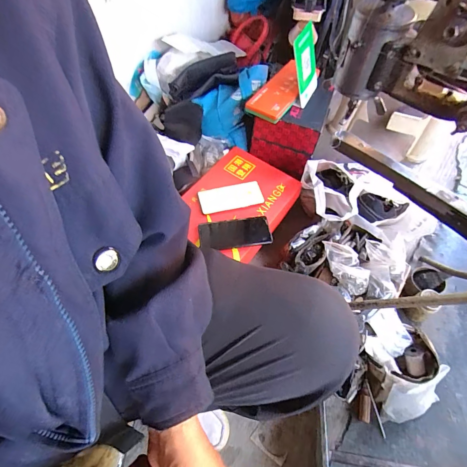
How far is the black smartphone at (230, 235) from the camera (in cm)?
73.0
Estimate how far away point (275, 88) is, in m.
0.794
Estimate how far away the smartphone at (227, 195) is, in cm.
78.3
